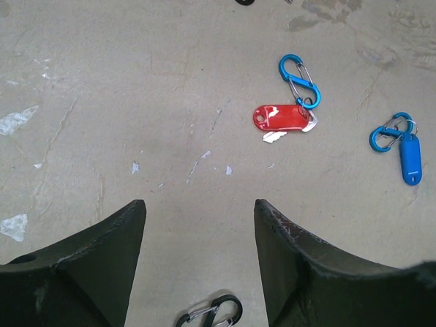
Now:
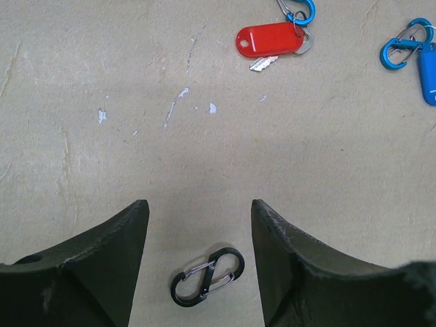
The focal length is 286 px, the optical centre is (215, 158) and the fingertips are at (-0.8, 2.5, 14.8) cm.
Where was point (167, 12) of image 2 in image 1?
[200, 86]
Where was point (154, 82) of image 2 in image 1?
[182, 143]
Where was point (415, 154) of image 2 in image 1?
[393, 226]
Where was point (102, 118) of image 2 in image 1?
[135, 169]
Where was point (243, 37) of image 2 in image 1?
[260, 113]
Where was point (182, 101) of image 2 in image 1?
[204, 161]
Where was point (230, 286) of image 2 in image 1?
out of view
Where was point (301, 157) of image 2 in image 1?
[298, 219]
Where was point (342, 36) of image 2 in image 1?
[340, 120]
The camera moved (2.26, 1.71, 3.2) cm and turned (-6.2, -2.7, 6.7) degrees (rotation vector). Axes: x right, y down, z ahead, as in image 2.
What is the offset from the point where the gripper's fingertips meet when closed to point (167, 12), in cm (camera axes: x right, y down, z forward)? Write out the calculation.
Same point in image 1: (200, 86)
Lens distortion: small
Corrected for the turn = (200, 86) rotated by (6.2, 2.7, -6.7) degrees = (203, 54)
Parallax in y = 54 − 12 = 42 px
Pixels from centre = 54 − 158 = -104 px
Depth = (focal length × move down − pixels from centre × move ahead) / parallax = (286 × 1.71 − (-104) × 3.2) / 42 = (489.06 − (-332.8)) / 42 = 821.86 / 42 = 19.6 cm
Right of the camera = (x − centre x) × depth / focal length = (167 − 215) × 19.6 / 286 = -3.3 cm
Down from the camera = (y − centre y) × depth / focal length = (12 − 158) × 19.6 / 286 = -10.0 cm
From the fingertips = (right, down, depth) − fingertips = (-3.3, -10.0, 19.6) − (-0.8, 2.5, 14.8) = (-2.5, -12.5, 4.8) cm
Between the fingers? no
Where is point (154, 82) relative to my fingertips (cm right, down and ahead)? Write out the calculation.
Same point in image 1: (182, 143)
Lens distortion: small
Corrected for the turn = (182, 143) rotated by (6.2, 2.7, -6.7) degrees = (192, 115)
Parallax in x = 192 − 154 = 38 px
Pixels from centre = 192 − 215 = -23 px
Depth = (focal length × move right − pixels from centre × move ahead) / parallax = (286 × 2.26 − (-23) × 3.2) / 38 = (646.36 − (-73.6)) / 38 = 719.96 / 38 = 18.9 cm
Right of the camera = (x − centre x) × depth / focal length = (154 − 215) × 18.9 / 286 = -4.0 cm
Down from the camera = (y − centre y) × depth / focal length = (82 − 158) × 18.9 / 286 = -5.0 cm
From the fingertips = (right, down, depth) − fingertips = (-4.0, -5.0, 18.9) − (-0.8, 2.5, 14.8) = (-3.2, -7.5, 4.1) cm
Between the fingers? no
